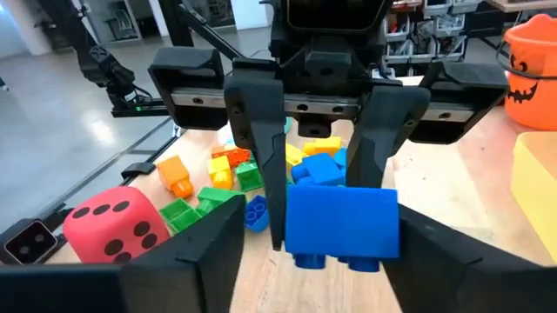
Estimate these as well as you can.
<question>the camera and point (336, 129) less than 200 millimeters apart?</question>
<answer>No</answer>
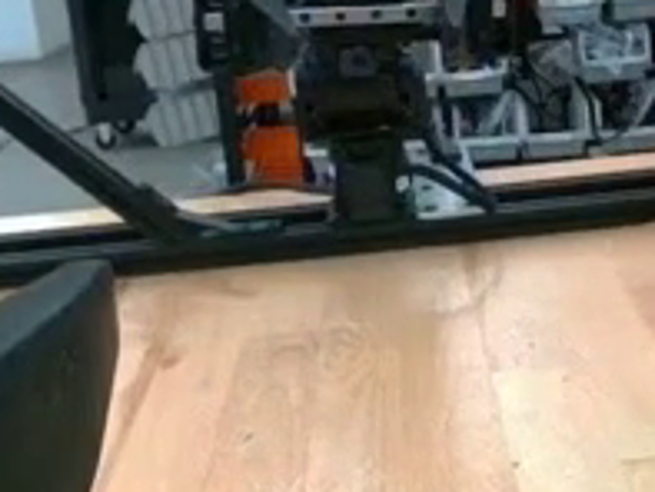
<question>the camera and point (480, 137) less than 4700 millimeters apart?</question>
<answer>Yes</answer>
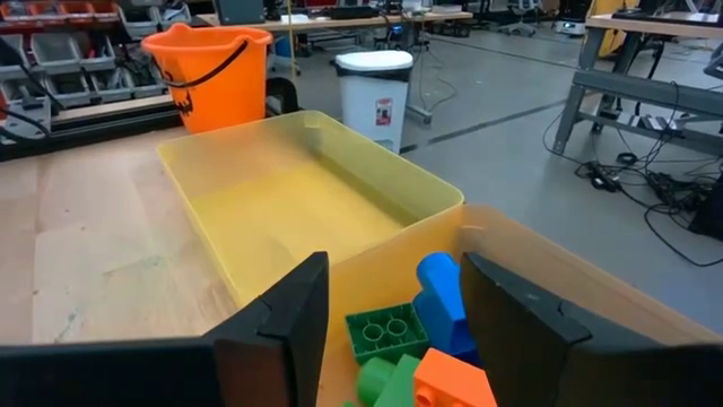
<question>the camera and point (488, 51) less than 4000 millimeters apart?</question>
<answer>No</answer>
